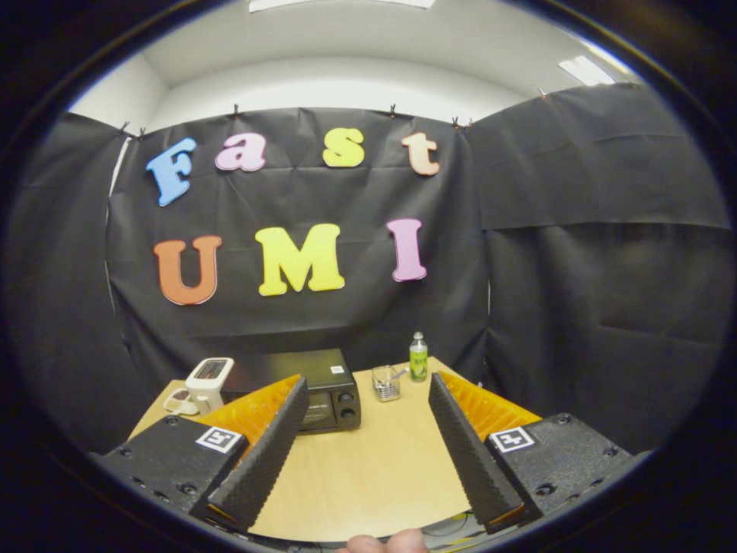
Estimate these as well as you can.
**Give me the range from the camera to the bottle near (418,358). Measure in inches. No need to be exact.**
30 inches

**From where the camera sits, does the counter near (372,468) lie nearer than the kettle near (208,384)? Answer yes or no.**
yes

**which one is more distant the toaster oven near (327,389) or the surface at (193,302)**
the surface at (193,302)

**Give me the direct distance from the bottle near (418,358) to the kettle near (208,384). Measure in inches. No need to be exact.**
25 inches

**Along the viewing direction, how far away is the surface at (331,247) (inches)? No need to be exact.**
41 inches

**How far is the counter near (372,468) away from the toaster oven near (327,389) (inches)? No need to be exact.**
9 inches

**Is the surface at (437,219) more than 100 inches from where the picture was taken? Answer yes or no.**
no

